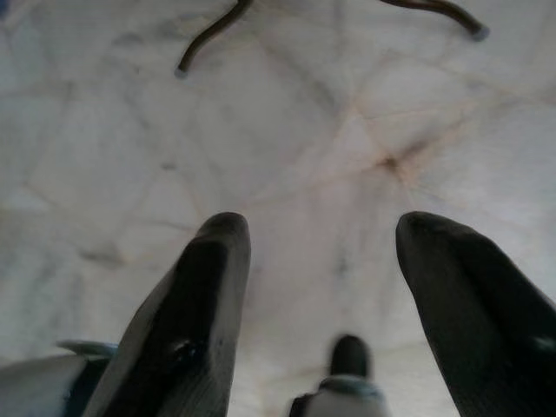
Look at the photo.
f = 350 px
Q: Tell me the distance from the viewpoint to the spot at pixel column 110, row 280. No need to be exact.
A: 783 millimetres
Q: Estimate the distance between the camera and the spot at pixel column 164, row 190. No need to be exact.
A: 795 millimetres
Q: Judging from the image, how far is the spot at pixel column 131, row 235 from the spot at pixel column 288, row 47? No need to be exact.
A: 570 millimetres
Q: I need the actual distance from the spot at pixel column 343, row 286 to the spot at pixel column 459, row 140, not the on-screen one. No need to be exact.
A: 340 millimetres
